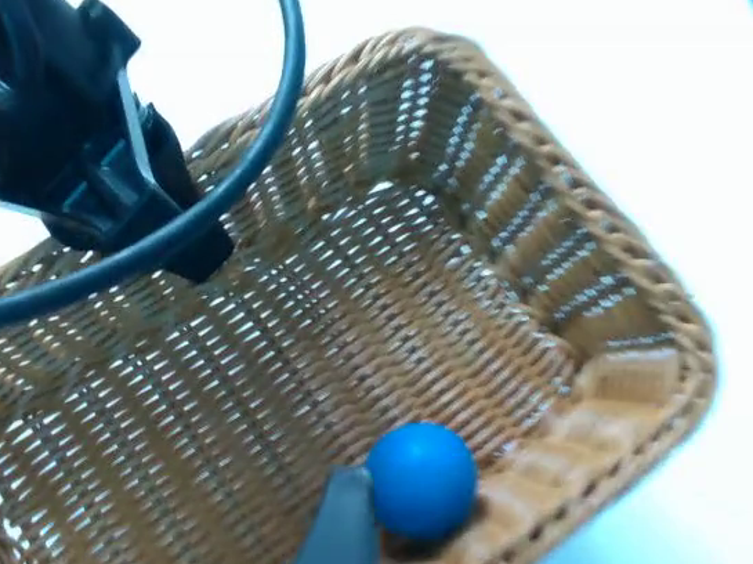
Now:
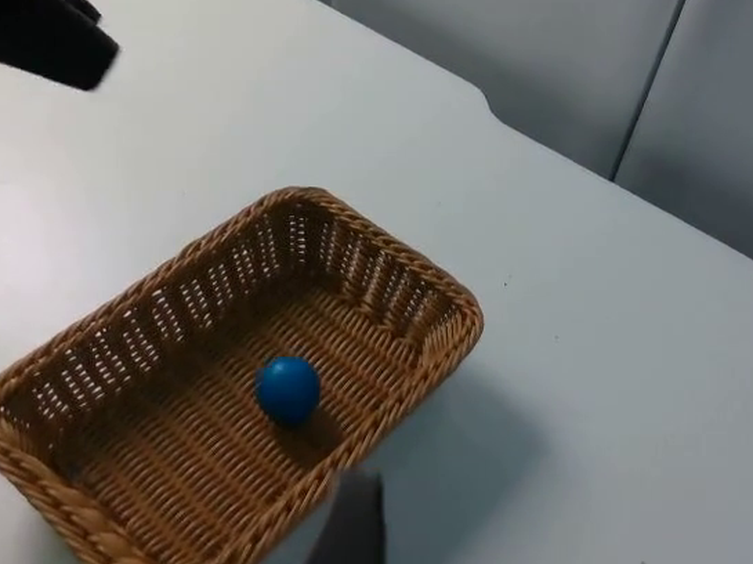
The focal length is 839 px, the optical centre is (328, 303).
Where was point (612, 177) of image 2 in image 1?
out of view
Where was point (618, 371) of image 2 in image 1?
out of view
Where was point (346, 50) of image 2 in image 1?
out of view
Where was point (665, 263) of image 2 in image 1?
out of view
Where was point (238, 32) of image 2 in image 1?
out of view
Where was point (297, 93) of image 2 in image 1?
out of view
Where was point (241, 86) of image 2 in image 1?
out of view
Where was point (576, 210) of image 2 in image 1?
out of view
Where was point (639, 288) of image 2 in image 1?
out of view
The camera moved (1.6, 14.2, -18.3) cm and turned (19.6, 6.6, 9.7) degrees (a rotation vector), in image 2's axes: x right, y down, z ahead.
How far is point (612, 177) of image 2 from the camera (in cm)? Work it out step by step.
In image 1: out of view, so can't triangulate
Estimated depth ~ 83.4 cm
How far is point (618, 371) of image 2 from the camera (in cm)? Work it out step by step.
In image 1: out of view, so can't triangulate
Estimated depth ~ 62.4 cm
